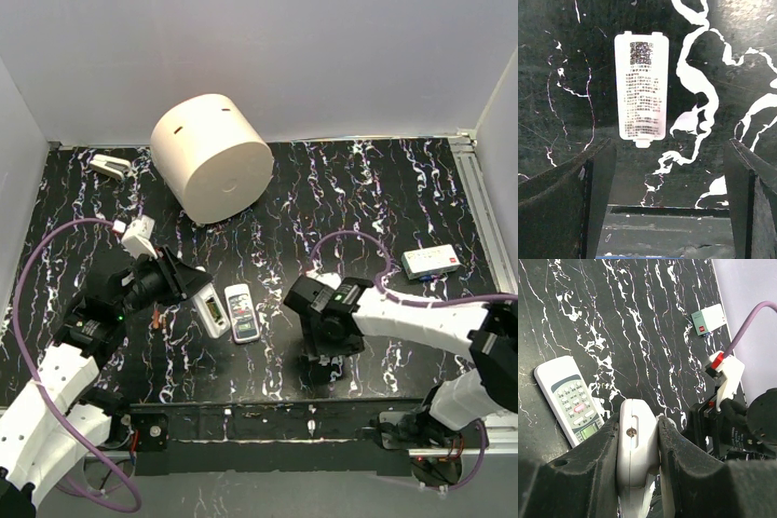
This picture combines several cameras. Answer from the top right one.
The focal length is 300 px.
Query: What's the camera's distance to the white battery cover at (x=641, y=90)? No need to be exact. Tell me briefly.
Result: Approximately 15 cm.
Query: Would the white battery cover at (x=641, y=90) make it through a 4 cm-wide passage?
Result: yes
